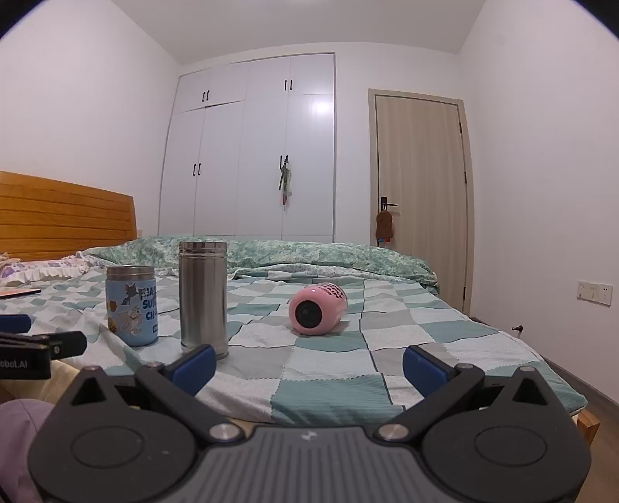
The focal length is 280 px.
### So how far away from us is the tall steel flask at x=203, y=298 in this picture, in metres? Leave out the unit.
0.33

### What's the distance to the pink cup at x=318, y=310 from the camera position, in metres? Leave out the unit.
0.45

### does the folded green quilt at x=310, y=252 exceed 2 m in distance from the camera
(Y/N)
N.

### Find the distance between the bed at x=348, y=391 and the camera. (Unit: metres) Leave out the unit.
0.25

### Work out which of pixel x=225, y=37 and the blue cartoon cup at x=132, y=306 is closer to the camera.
blue cartoon cup at x=132, y=306

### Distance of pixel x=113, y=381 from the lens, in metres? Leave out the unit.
0.07

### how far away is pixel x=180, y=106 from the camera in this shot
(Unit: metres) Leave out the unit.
2.43

